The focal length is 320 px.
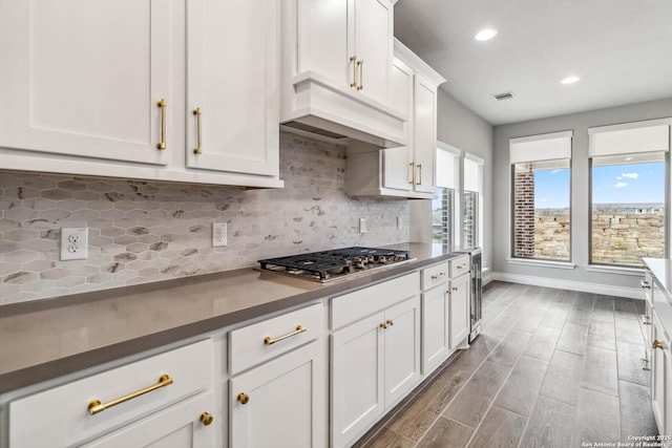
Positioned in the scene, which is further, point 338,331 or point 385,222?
point 385,222

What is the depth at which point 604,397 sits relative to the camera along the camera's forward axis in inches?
84.8

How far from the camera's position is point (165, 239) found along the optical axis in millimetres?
1477

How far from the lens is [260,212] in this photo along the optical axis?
188 cm

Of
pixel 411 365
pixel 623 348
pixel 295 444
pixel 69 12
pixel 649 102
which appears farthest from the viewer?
pixel 649 102

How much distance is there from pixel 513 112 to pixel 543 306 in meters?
2.90

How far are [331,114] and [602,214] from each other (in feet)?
17.0

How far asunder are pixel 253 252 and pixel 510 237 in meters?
5.14

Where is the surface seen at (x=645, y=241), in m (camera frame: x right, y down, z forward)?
(4.41, 0.25, 4.59)

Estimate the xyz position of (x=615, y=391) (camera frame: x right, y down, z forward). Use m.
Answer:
(1.92, 1.15, 2.21)

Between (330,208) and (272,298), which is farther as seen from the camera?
(330,208)

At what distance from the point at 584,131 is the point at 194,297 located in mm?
5883

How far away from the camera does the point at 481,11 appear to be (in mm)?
2459

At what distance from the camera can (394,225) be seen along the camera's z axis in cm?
311

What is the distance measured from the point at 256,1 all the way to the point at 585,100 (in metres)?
4.80

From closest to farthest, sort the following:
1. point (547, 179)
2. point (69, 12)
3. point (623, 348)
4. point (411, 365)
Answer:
1. point (69, 12)
2. point (411, 365)
3. point (623, 348)
4. point (547, 179)

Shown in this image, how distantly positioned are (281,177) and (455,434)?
179cm

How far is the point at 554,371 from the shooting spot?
249cm

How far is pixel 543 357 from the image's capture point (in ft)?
8.99

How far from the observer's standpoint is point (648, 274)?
6.44ft

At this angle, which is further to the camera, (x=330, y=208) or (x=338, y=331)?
(x=330, y=208)

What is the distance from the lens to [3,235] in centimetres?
109

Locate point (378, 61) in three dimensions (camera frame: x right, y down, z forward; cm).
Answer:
(28, -106, 209)
